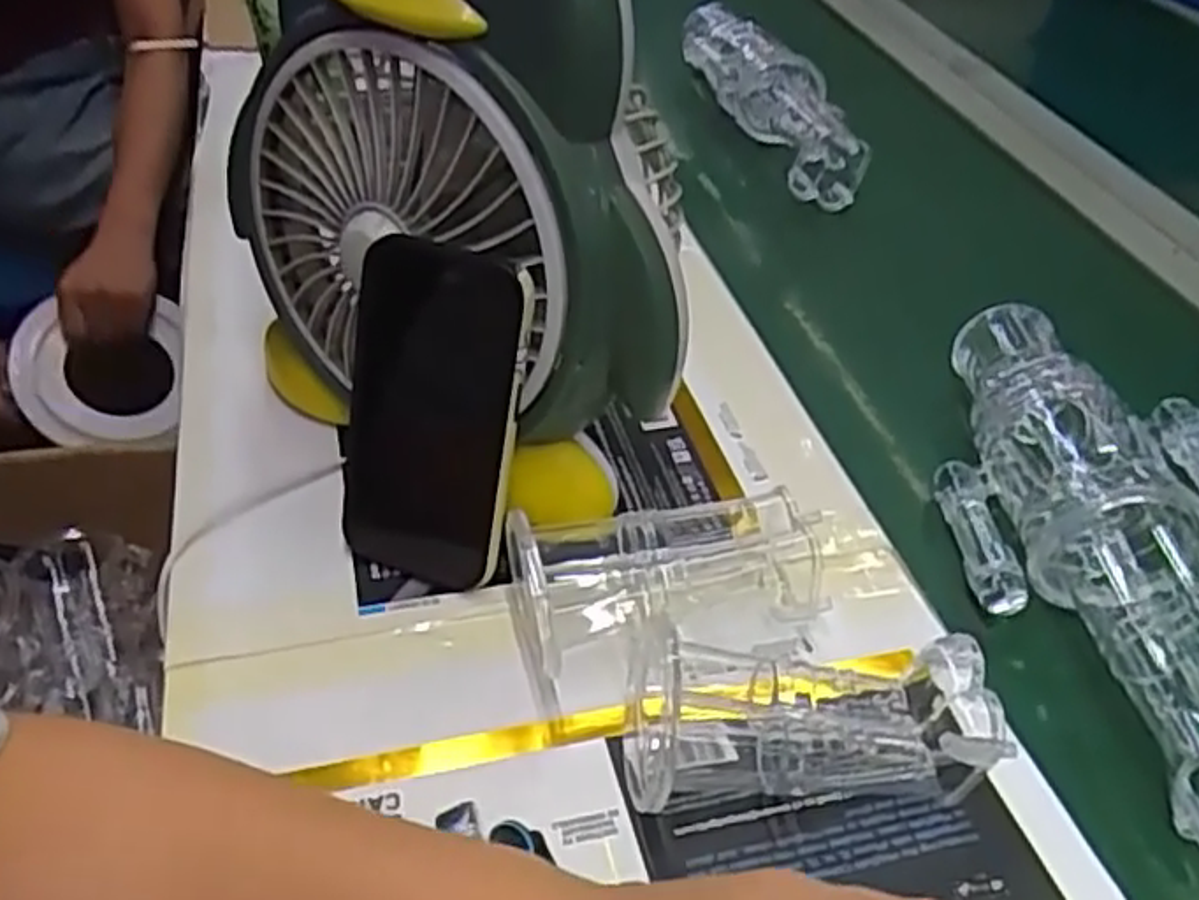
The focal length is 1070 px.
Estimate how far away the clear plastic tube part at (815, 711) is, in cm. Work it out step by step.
Edge pixels: (623, 743), (1016, 743)
Actual span ≈ 15.1 cm
Span in pixels = 1016 − 623 = 393 px
Depth = focal length × actual span / span in pixels = 1070 × 15.1 / 393 = 41.1 cm
